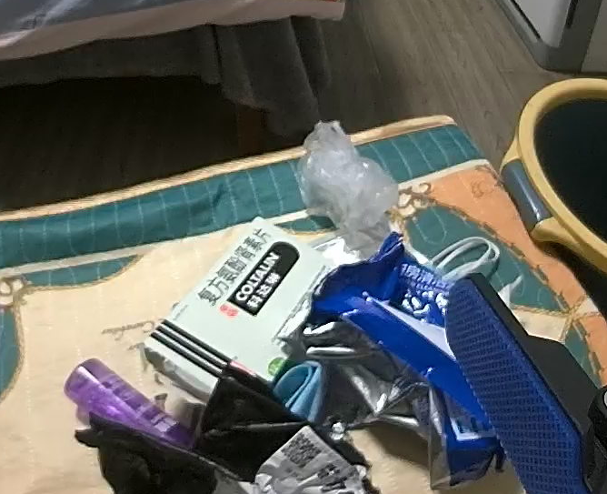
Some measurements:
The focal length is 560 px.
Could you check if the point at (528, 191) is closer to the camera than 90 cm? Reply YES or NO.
YES
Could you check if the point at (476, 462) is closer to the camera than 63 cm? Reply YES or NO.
YES
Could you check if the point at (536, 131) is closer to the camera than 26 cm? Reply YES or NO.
NO
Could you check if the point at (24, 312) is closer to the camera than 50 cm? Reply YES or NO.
YES
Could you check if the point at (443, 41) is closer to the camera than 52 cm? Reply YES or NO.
NO
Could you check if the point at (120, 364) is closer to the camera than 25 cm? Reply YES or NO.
NO
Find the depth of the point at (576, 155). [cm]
approximately 56.1 cm
